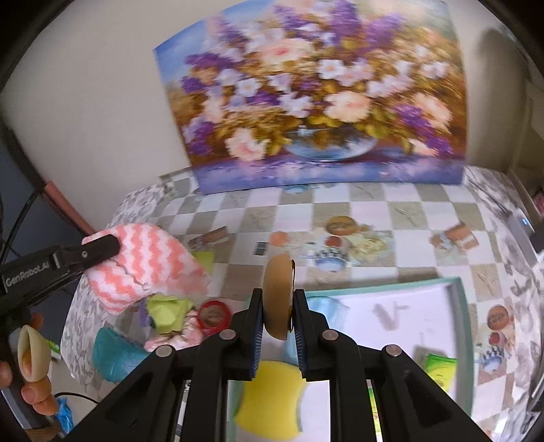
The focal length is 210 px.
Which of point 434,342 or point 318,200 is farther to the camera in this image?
point 318,200

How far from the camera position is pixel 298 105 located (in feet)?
0.99

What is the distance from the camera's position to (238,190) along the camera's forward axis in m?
0.45

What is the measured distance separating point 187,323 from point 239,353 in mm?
252

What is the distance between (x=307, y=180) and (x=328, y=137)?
96 millimetres

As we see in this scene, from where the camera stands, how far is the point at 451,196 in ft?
0.92

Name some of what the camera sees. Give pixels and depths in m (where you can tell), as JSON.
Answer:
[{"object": "green packet", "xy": [439, 371]}, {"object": "teal cloth", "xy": [116, 354], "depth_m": 0.205}, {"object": "lime green cloth", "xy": [168, 308], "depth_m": 0.290}, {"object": "red ring", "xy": [215, 313]}, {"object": "yellow sponge", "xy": [272, 401], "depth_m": 0.174}, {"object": "teal-rimmed white tray", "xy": [457, 289]}]

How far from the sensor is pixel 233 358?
0.217ft

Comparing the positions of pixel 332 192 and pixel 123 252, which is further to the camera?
pixel 332 192

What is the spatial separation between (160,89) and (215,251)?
0.43 meters

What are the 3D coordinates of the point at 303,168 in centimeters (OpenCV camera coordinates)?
(5.2, -13.4, 37.7)

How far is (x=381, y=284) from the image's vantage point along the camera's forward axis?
252mm

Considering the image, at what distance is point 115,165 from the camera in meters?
0.60

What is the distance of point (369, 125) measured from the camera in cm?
29.0

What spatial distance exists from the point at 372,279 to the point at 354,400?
0.24 meters

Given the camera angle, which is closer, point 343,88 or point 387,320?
point 387,320

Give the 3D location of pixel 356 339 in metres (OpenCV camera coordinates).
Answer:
(0.098, 0.122, 0.221)

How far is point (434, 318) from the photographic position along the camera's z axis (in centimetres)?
19.9
